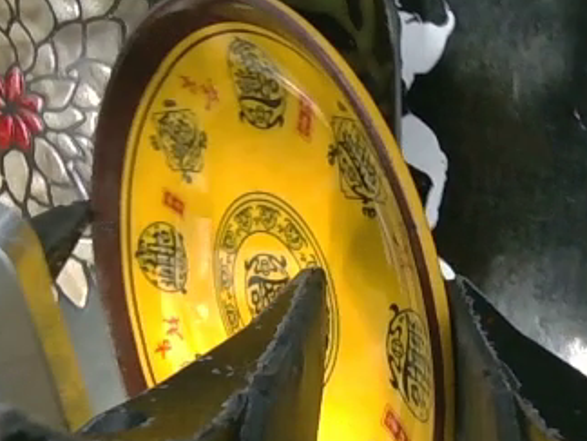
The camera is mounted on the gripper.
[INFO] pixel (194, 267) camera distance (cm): 22
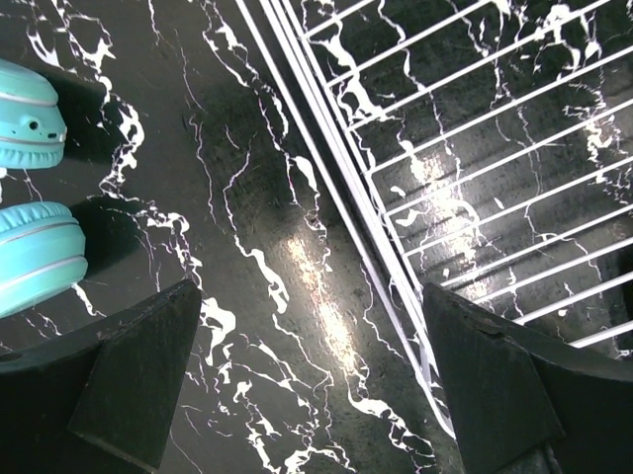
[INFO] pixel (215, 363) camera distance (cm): 30
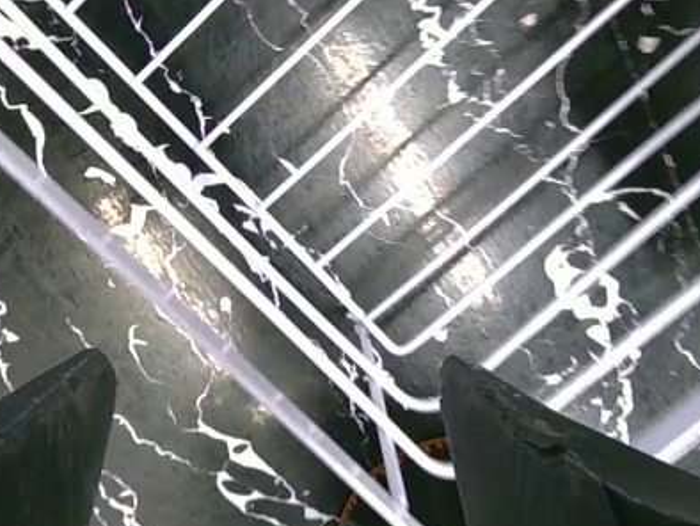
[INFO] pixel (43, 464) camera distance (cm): 10
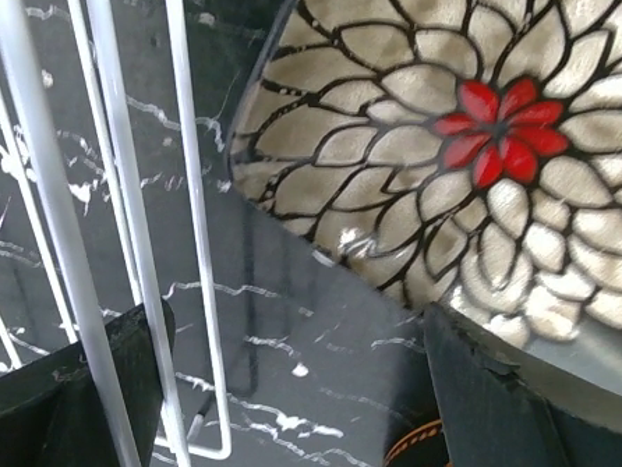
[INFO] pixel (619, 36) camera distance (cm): 11
